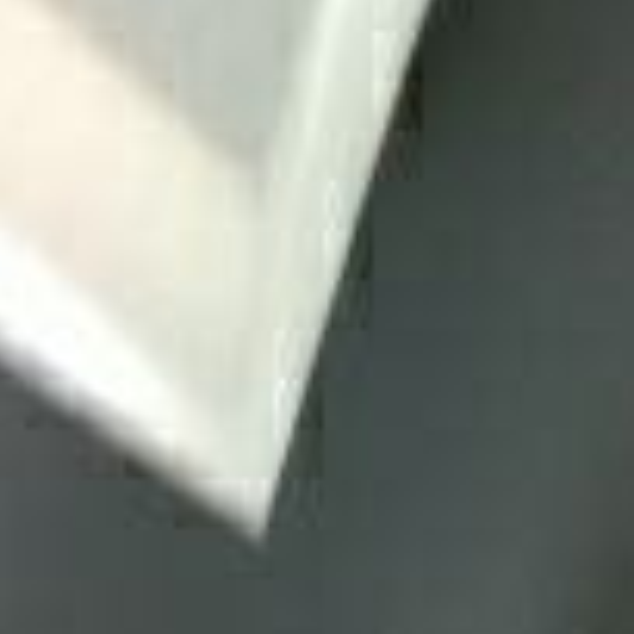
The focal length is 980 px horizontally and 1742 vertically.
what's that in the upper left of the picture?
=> corner of a white tray or box
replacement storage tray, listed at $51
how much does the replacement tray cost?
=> $51
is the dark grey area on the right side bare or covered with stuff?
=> bare
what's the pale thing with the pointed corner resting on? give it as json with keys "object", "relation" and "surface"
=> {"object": "white tray-like thing", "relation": "on", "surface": "dark grey surface"}
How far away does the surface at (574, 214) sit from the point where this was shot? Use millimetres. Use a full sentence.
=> Seen from the camera, the surface at (574, 214) lies at a depth of 138 mm.
